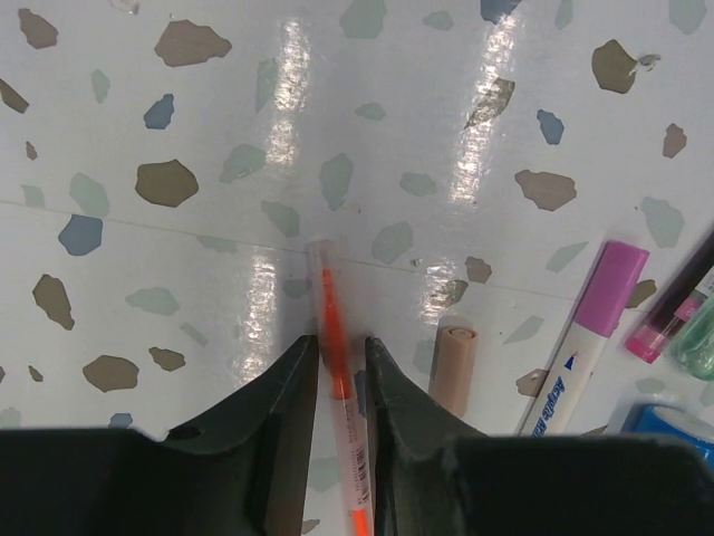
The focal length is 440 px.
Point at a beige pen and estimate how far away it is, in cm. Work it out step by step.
Pixel: (452, 363)
Edge pixels: (436, 368), (471, 373)
Apparent size = sqrt((471 - 436)**2 + (373 - 368)**2) = 35 px
Real size ~ 1.2 cm
Distance = focal length * real size / apparent size = 440 * 1.2 / 35 = 15.1 cm
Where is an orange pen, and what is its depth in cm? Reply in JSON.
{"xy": [331, 307], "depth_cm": 14.7}
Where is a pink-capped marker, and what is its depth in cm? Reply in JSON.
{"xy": [602, 290], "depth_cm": 14.3}
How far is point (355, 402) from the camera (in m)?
0.088
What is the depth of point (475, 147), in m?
0.134
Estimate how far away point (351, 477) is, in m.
0.045
